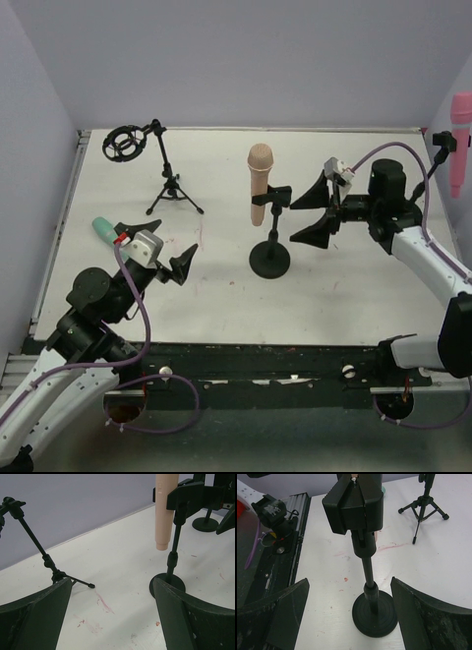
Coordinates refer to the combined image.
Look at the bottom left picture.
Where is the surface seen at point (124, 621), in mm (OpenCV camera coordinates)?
(18, 161, 401)

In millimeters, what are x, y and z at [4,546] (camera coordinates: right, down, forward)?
(-473, -72, 588)

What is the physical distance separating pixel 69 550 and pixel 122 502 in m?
0.387

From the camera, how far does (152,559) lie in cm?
55.6

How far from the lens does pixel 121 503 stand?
777 millimetres

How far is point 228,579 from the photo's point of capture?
0.453 m

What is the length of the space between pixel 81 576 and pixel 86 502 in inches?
14.33

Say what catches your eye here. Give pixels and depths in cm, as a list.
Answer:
- peach microphone (164, 514): 24.8 cm

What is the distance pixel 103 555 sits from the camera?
1.989 feet

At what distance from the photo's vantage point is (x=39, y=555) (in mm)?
663

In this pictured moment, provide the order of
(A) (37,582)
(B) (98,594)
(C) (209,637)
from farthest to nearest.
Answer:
(A) (37,582), (B) (98,594), (C) (209,637)

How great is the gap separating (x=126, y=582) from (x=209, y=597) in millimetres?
255

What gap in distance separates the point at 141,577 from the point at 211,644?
1.439 feet

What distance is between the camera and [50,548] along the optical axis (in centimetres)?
69.0

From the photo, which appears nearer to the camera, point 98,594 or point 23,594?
point 98,594

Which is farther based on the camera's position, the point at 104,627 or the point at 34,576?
the point at 34,576

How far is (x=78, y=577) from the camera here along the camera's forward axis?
0.535m

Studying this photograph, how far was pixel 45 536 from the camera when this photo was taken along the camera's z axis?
2.158ft
